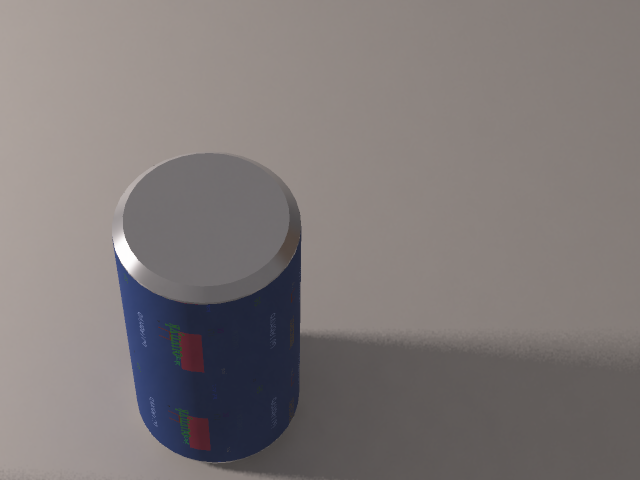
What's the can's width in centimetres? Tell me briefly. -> That'd be about 6.4 cm.
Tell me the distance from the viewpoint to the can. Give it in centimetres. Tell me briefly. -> That's 52.7 cm.
